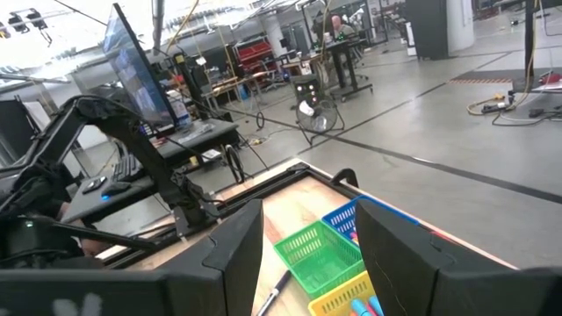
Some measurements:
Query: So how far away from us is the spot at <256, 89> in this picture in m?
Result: 5.30 m
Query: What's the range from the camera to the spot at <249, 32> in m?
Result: 4.86 m
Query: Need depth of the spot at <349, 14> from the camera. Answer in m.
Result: 4.85 m
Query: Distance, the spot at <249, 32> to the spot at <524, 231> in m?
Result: 4.62 m
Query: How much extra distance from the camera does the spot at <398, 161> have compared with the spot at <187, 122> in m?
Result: 1.08 m
